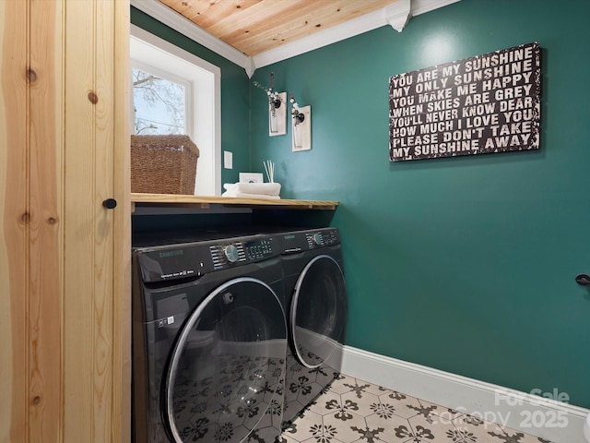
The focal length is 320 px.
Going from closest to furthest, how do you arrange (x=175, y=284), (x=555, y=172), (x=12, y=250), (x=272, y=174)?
(x=12, y=250)
(x=175, y=284)
(x=555, y=172)
(x=272, y=174)

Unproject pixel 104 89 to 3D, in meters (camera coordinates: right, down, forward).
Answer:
(-0.52, -0.36, 0.87)

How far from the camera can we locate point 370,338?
2.07 meters

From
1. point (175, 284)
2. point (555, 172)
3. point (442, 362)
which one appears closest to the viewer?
point (175, 284)

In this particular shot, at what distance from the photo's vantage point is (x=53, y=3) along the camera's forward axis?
759 mm

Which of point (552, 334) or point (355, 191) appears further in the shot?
point (355, 191)

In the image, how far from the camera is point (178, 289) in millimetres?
999

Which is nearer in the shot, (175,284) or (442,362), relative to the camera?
(175,284)

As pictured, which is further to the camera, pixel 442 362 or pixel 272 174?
pixel 272 174

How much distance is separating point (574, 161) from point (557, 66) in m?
0.45

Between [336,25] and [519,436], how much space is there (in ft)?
8.26

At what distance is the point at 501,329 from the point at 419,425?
648mm

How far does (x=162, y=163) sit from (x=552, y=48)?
6.05 feet

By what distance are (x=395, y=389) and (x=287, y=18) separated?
2.37 metres

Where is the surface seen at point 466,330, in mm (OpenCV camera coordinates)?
(940, 601, 1759)

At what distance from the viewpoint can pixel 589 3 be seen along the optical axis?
142 centimetres

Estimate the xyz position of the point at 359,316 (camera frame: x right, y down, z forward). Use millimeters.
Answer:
(428, 623, 2107)

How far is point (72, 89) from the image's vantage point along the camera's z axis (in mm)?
798

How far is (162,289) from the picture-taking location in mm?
968

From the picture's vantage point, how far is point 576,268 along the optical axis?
1.48m

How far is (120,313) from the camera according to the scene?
908 millimetres

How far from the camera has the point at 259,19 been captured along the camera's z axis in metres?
1.97

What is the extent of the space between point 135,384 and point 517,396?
178cm
